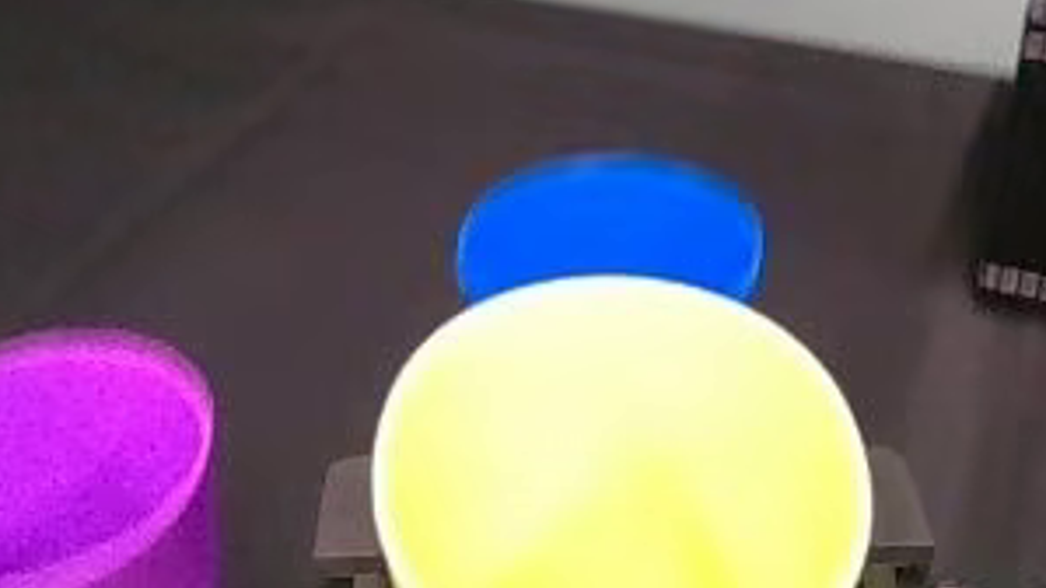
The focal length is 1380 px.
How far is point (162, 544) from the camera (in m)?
0.227
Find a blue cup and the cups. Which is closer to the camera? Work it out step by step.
Blue cup: at (606, 236), depth ~ 31.8 cm
Cups: at (624, 498), depth ~ 18.9 cm
Depths: 18.9 < 31.8
Answer: cups
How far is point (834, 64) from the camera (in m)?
0.523
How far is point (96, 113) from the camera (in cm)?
51.3
